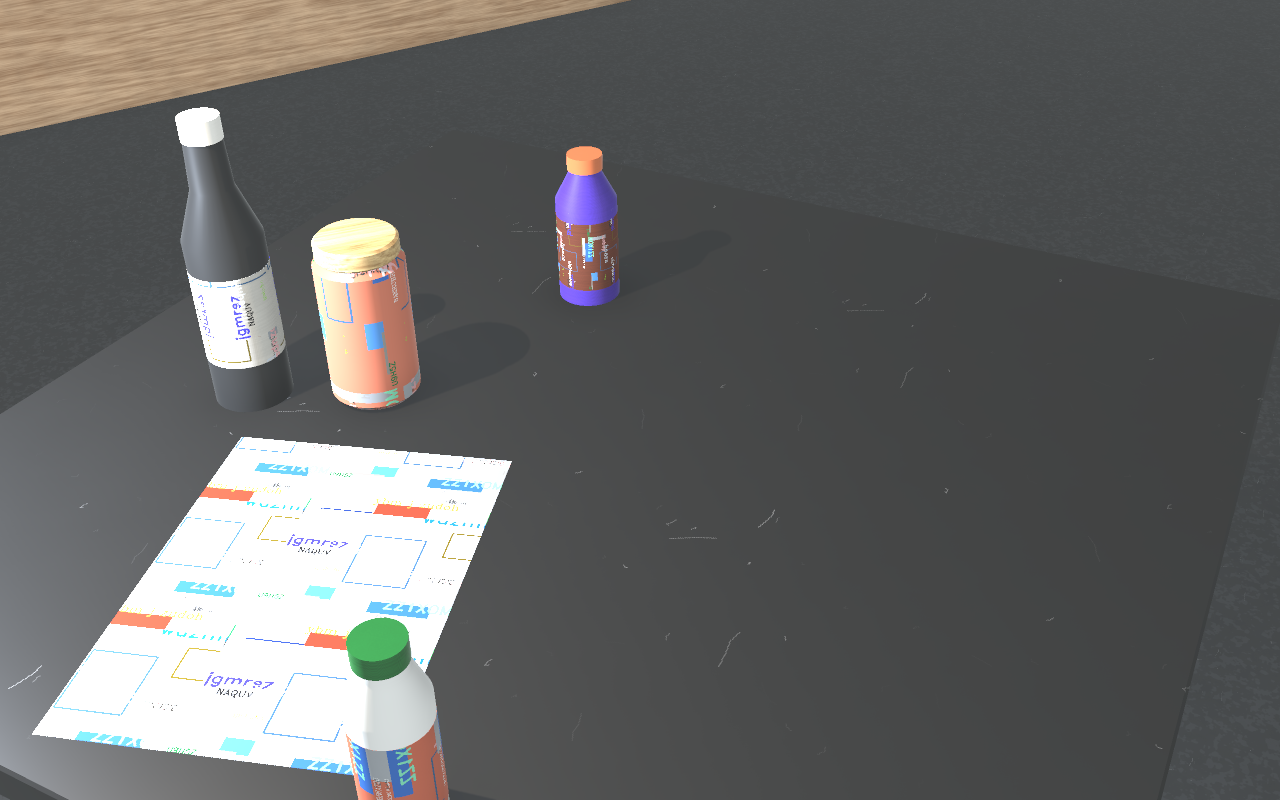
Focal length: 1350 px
- Find the depth of the bottle at (587,231). Tell me briefly.
- Its depth is about 44.7 in.
- Between pixel (128,409) and pixel (155,583), what's closest to the camera? Tell me briefly.
- Pixel (155,583) is closer to the camera.
- Does the jar at (365,313) or pixel (414,748) sit farther from the camera? Tell me briefly.
- The jar at (365,313), it's more distant.
- Q: distance between the jar at (365,313) and the bottle at (587,231)? Tell me briefly.
- About 8.9 in, straight-line.
- Estimate the camera's range to pixel (1017,197). Tell me briefly.
- About 120.7 in.
- How far is pixel (146,436) from where the picture was taken? Tell me briefly.
- I'd estimate 40.2 in.
